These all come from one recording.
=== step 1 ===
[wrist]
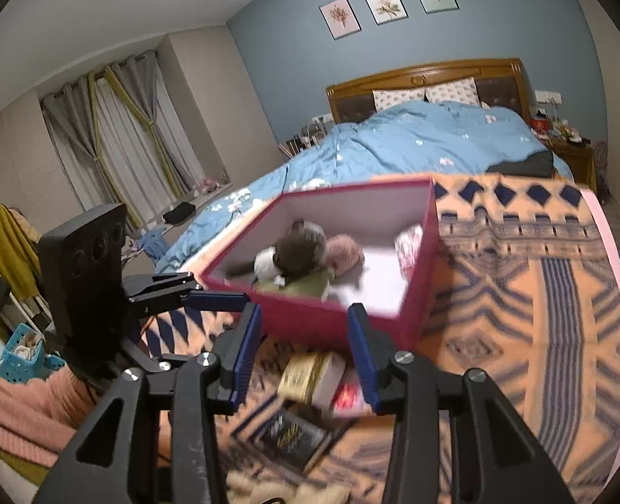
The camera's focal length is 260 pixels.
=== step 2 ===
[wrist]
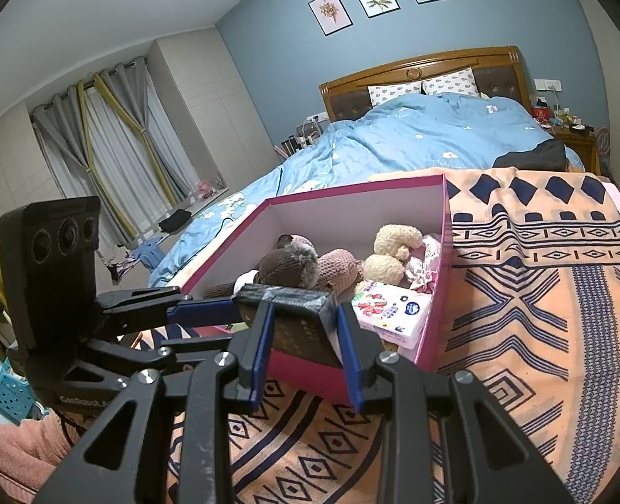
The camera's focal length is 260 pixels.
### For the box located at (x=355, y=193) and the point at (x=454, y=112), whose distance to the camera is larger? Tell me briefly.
The point at (x=454, y=112) is further away.

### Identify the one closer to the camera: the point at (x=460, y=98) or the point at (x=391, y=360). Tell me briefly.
The point at (x=391, y=360), by the look of it.

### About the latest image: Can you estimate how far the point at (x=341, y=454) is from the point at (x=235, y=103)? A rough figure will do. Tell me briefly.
About 292 cm apart.

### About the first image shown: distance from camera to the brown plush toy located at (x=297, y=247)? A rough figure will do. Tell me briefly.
It's 33 cm away.

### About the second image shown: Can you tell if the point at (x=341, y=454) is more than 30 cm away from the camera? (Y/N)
N

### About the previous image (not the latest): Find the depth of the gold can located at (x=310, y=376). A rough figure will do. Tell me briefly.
Close to 23 cm.

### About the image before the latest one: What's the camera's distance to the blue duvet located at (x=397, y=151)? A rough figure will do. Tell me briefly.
Depth: 104 cm.

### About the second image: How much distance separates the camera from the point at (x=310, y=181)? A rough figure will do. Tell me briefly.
Somewhere near 98 cm.

